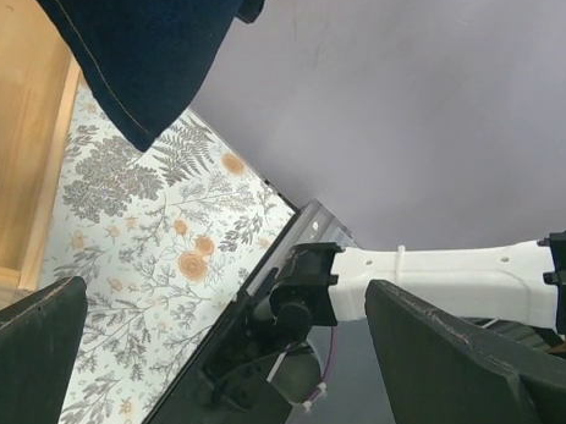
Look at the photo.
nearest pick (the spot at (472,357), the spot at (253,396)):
spot at (472,357)
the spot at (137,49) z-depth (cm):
27
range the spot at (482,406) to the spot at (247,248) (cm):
58
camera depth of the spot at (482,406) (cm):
9
